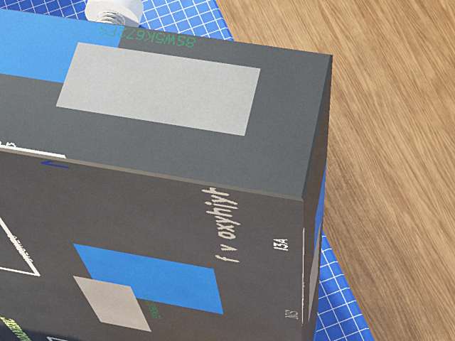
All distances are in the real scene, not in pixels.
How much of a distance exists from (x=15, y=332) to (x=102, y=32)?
232 mm

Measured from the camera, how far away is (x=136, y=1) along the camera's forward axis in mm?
623

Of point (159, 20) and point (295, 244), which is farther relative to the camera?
point (159, 20)

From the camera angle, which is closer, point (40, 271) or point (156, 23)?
point (40, 271)

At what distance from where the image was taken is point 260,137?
26.9 cm

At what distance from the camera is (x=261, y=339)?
1.270ft

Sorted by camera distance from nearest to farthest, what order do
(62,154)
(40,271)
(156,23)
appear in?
(62,154), (40,271), (156,23)

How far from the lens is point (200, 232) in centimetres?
29.6

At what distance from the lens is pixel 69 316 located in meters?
0.421

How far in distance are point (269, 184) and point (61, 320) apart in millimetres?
202

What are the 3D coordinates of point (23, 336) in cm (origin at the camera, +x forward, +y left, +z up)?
(47.5, 10.5, -8.6)

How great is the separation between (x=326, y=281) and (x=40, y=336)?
0.579ft

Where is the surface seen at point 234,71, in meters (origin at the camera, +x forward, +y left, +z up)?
(0.280, -0.002, 0.030)

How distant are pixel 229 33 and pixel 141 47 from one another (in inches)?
14.19

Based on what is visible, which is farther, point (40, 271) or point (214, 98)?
point (40, 271)

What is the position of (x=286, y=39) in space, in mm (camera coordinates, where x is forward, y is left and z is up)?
(1519, -98, 217)

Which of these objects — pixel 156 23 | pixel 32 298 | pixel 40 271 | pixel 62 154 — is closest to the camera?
pixel 62 154

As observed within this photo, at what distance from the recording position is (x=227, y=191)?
0.264m

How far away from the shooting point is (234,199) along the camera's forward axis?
268 millimetres

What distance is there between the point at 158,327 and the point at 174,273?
7.6 cm

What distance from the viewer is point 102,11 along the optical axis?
2.040 ft

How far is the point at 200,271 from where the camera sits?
329mm

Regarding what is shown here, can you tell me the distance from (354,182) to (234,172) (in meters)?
1.142
